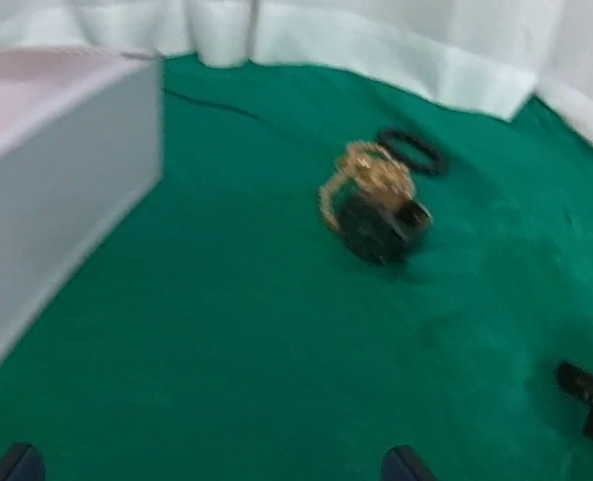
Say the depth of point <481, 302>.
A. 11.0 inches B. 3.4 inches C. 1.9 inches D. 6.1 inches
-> A. 11.0 inches
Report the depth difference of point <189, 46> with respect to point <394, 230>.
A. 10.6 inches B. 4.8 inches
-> A. 10.6 inches
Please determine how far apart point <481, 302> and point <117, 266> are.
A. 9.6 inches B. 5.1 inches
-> A. 9.6 inches
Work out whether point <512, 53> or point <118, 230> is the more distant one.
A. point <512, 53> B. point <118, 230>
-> A. point <512, 53>
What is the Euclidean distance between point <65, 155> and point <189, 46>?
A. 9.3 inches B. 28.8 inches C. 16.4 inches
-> C. 16.4 inches
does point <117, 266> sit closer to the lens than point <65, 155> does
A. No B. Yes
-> A. No
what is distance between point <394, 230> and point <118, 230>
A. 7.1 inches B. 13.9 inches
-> A. 7.1 inches
